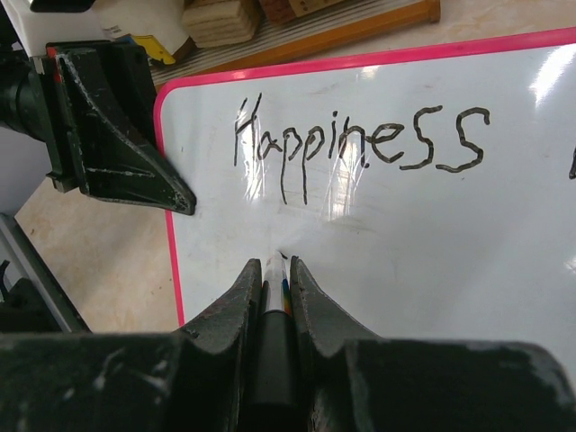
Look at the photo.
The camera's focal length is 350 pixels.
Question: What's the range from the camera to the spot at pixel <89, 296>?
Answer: Seen from the camera, the spot at pixel <89, 296> lies at a depth of 45.1 cm.

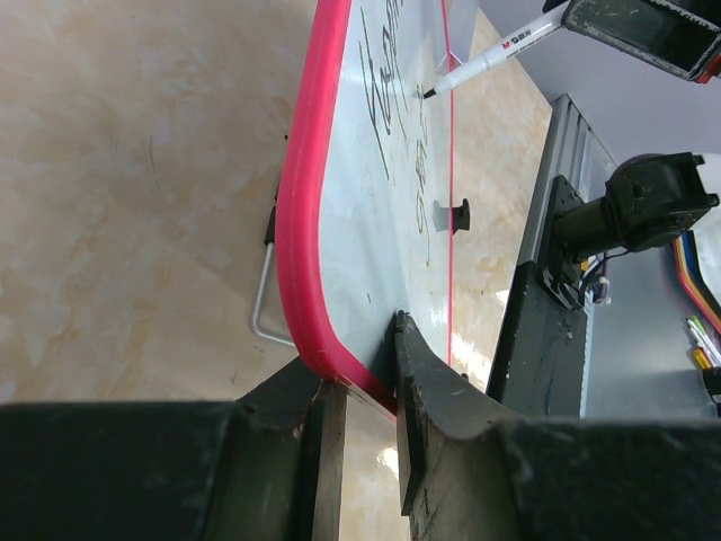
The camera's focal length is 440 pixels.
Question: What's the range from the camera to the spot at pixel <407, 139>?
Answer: Seen from the camera, the spot at pixel <407, 139> lies at a depth of 17.4 cm.

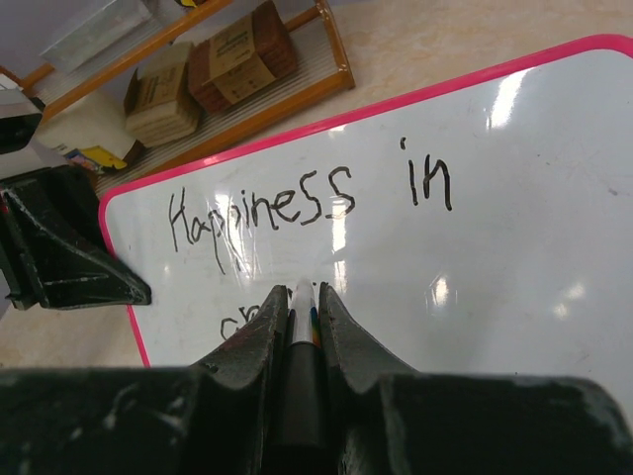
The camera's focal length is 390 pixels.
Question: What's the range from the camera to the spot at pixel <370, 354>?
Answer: Seen from the camera, the spot at pixel <370, 354> lies at a depth of 8.2 cm.

